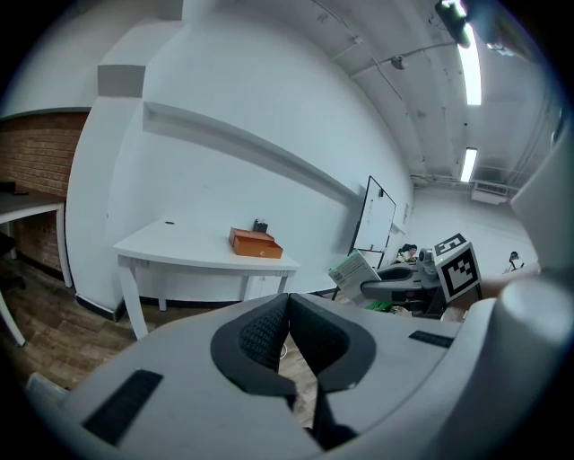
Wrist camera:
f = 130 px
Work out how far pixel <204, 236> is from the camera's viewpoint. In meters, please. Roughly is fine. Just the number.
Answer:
0.86
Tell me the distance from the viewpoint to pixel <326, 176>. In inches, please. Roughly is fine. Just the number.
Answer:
65
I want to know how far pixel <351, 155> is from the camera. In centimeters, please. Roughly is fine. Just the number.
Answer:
176
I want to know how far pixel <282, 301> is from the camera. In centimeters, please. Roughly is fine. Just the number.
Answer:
10
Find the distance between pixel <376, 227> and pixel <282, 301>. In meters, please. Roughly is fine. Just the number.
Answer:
2.68
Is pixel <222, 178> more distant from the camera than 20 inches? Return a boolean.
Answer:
True
